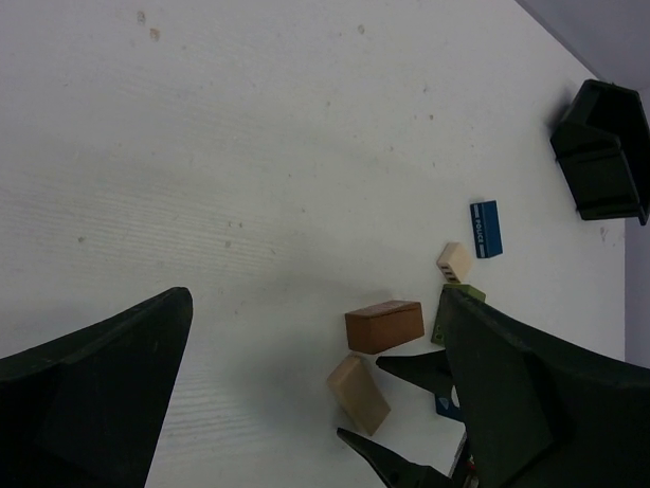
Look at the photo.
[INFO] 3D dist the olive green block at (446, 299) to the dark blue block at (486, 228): 13.2 in
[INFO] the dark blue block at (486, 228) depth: 17.2 in
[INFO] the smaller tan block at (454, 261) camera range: 15.8 in
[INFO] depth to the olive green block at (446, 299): 5.1 in
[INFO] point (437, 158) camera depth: 16.3 in
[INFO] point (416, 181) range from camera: 15.5 in
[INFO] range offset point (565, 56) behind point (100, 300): 15.3 in
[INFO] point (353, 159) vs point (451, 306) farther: point (353, 159)
